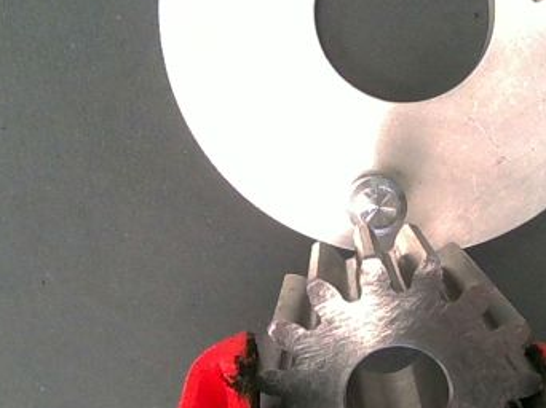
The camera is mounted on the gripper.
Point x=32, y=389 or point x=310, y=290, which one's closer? point x=310, y=290
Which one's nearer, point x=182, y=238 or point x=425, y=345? point x=425, y=345
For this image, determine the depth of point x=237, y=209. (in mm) 182 millimeters
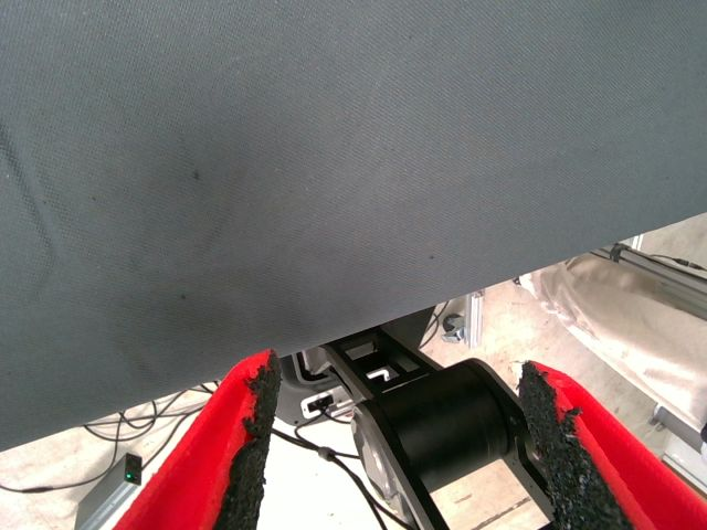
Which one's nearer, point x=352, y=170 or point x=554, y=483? point x=554, y=483
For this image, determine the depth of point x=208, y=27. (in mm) 130 millimeters
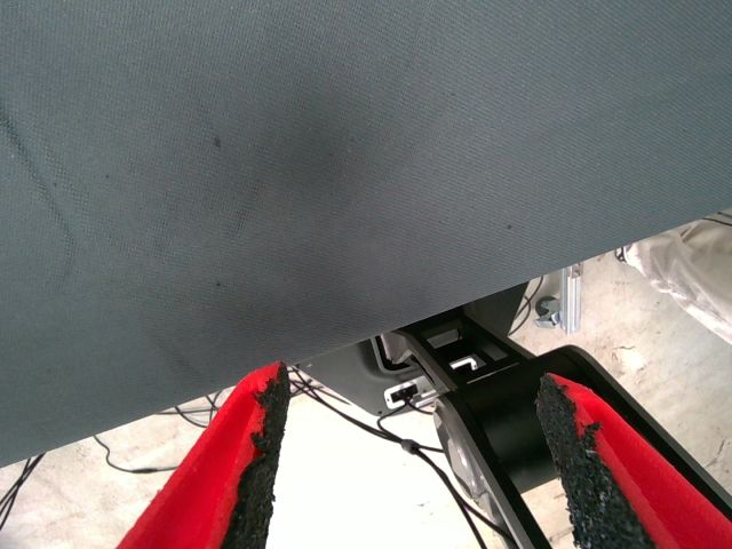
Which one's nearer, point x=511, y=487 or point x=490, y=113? point x=490, y=113
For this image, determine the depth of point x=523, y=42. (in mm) 141 millimeters
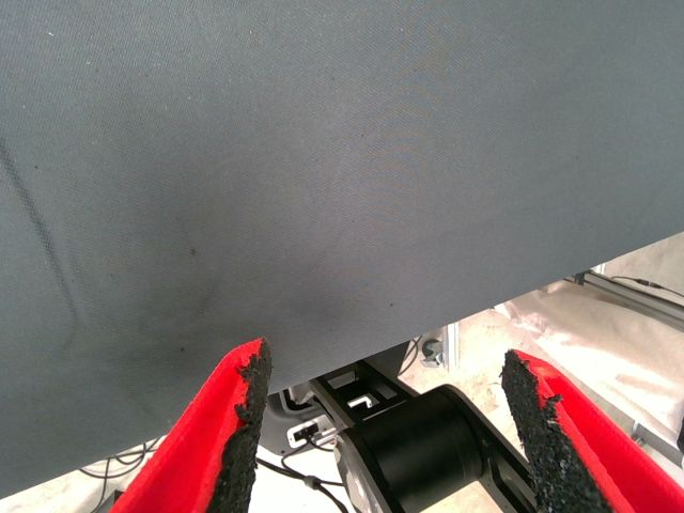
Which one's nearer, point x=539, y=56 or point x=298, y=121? point x=298, y=121
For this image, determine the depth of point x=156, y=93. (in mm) 151 millimeters
